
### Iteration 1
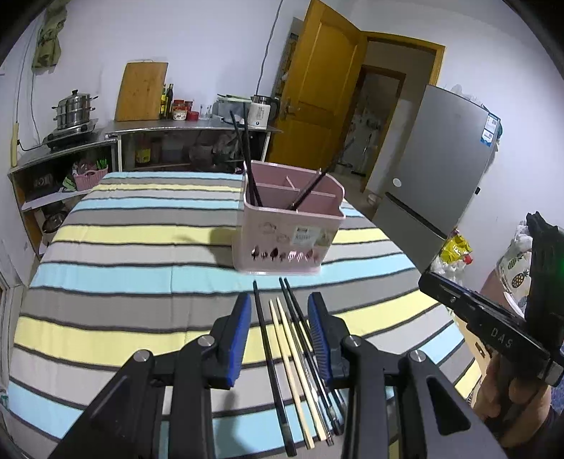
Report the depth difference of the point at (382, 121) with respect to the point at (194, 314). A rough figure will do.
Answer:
125 inches farther.

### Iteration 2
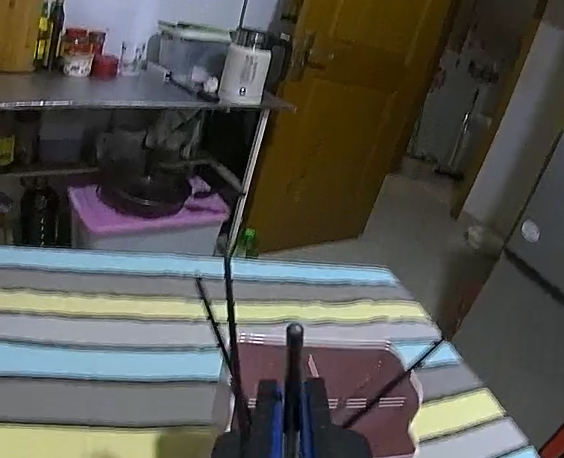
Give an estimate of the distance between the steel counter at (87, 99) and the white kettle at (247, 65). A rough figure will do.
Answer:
Straight line: 20 inches.
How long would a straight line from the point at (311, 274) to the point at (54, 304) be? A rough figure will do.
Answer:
15 inches
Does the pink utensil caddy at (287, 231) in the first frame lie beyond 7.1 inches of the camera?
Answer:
Yep

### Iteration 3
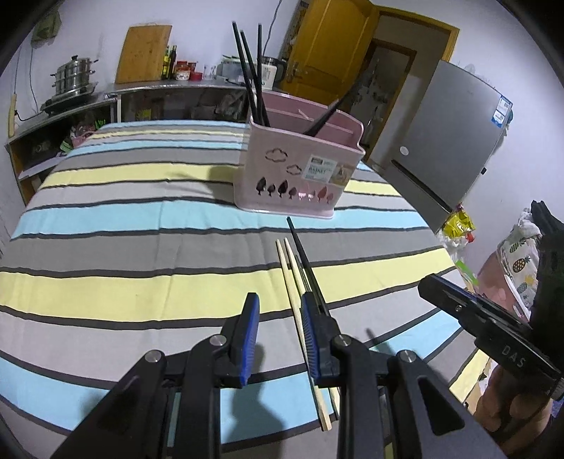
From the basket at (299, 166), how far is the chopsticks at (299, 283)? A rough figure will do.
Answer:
I'd say 5 inches.
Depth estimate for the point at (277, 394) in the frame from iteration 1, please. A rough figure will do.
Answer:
Maybe 7 inches.
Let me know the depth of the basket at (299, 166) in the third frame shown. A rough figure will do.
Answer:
It's 10 inches away.
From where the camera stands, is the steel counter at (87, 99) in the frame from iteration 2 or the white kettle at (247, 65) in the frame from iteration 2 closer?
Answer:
The steel counter is nearer the lens.
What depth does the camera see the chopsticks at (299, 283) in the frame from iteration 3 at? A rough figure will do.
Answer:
Maybe 8 inches.
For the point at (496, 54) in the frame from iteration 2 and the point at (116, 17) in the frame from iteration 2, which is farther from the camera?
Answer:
Probably the point at (496, 54) in the frame from iteration 2.
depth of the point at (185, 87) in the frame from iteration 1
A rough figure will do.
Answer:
Close to 49 inches.
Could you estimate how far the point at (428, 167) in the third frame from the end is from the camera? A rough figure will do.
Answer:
It's roughly 39 inches from the lens.
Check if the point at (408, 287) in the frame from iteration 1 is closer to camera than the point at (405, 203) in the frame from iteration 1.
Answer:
Yep
